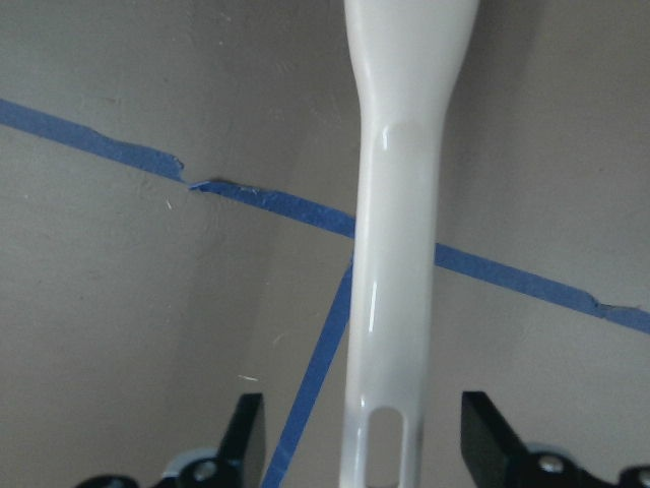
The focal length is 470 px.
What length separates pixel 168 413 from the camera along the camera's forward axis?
23.6cm

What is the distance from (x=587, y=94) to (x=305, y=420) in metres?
0.19

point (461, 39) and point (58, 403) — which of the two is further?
point (58, 403)

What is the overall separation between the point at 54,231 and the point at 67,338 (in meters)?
0.05

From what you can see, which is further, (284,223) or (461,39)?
(284,223)

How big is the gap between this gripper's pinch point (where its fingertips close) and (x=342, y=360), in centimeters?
6.3

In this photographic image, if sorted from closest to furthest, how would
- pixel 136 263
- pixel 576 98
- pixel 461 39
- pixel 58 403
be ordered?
pixel 461 39
pixel 576 98
pixel 136 263
pixel 58 403

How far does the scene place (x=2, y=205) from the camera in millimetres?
200

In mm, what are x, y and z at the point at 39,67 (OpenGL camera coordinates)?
(-110, 68, -180)

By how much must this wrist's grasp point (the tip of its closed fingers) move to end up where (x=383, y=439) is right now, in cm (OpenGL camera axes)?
(1.7, -4.0, -7.8)

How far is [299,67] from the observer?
0.18 meters

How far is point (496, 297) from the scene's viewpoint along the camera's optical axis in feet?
0.69

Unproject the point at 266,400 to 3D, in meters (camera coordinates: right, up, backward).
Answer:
(-0.029, -0.076, -0.232)

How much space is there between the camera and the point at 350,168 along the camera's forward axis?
19.1 centimetres

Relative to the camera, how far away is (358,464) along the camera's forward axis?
152 mm

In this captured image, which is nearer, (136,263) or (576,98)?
(576,98)

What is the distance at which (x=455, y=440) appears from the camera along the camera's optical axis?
0.780 feet

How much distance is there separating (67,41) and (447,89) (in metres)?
0.14

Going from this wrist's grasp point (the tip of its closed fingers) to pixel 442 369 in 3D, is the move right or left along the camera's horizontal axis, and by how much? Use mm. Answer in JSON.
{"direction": "right", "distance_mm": 43}

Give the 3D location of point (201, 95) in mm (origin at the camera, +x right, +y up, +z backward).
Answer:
(-48, 58, -183)

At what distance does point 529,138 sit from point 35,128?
0.646 feet

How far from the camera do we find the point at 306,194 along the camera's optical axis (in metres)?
0.20

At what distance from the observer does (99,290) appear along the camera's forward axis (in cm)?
21.3

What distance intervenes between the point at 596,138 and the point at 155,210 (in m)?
0.18

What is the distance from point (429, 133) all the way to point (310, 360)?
12.9cm

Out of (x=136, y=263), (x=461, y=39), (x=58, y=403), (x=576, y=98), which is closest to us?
(x=461, y=39)

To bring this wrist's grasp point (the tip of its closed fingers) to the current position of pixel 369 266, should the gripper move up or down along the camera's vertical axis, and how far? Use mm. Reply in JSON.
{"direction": "up", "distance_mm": 51}
